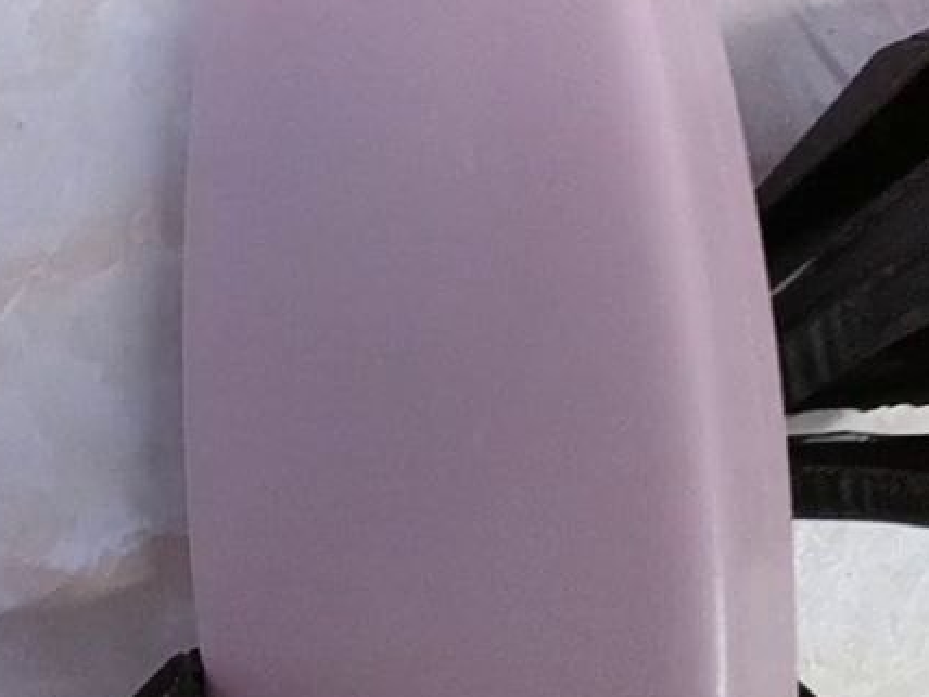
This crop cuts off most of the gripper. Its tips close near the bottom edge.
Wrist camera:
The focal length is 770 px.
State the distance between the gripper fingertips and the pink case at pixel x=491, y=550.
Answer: 3.9 centimetres
